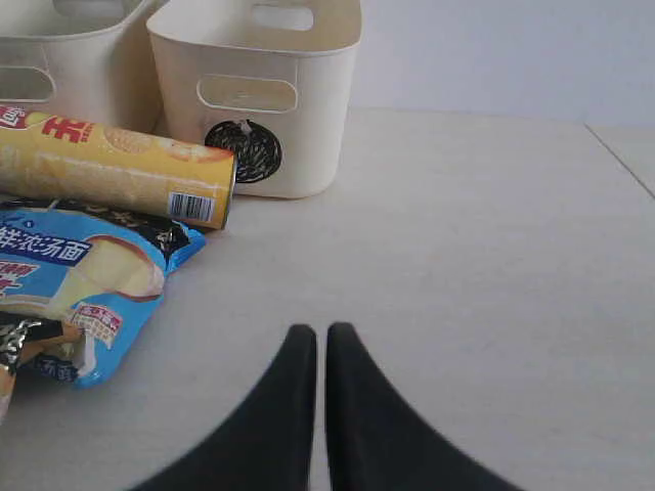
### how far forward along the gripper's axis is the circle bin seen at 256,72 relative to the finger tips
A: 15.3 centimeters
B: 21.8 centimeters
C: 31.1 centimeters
C

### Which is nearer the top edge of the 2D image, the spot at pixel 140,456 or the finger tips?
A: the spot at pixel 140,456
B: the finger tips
B

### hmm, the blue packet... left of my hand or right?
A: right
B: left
B

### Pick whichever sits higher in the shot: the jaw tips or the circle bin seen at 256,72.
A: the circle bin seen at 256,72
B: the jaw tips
A

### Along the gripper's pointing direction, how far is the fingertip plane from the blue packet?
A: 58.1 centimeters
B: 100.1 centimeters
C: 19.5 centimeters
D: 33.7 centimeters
C

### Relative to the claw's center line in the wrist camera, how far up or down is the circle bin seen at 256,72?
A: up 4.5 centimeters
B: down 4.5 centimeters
A

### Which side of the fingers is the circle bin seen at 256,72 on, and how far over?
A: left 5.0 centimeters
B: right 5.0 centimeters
A

